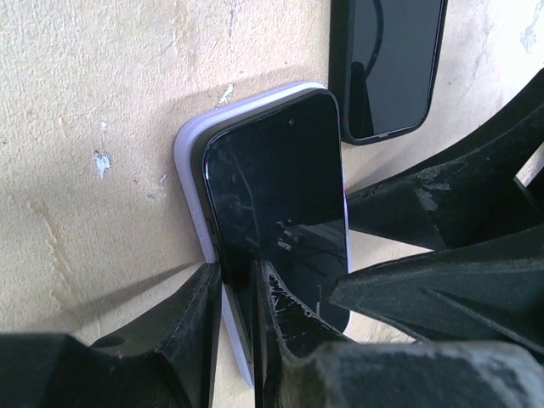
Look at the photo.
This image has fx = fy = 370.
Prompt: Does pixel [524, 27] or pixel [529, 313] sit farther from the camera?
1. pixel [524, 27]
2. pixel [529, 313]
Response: 1

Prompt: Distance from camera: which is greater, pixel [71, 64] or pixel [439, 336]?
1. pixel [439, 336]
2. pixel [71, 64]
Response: 1

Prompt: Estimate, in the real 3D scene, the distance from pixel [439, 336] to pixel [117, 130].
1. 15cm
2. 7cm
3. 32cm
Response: 1

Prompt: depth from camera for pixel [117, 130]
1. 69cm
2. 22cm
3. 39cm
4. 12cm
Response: 4

